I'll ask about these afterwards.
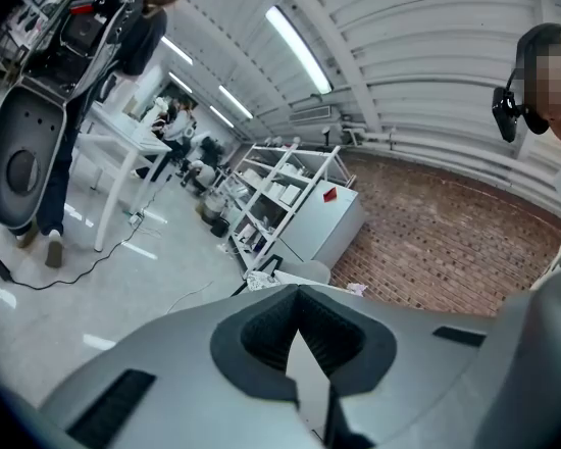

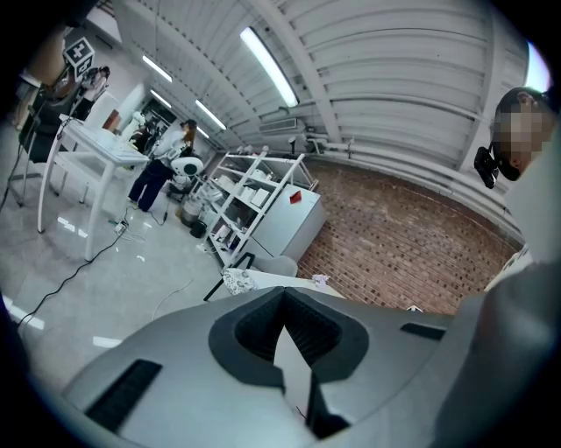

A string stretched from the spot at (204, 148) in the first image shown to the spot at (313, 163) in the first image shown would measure 5.13 m.
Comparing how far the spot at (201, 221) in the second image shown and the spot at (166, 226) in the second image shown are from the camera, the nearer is the spot at (166, 226) in the second image shown.
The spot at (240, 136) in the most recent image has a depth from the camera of 4.12 m.
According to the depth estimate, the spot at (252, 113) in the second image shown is 2.60 m from the camera.
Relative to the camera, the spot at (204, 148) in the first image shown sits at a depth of 5.36 m.
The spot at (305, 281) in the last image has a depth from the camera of 1.00 m.
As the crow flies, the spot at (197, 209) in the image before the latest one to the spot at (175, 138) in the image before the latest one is 1.28 m.
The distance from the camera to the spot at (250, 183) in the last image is 2.42 m.
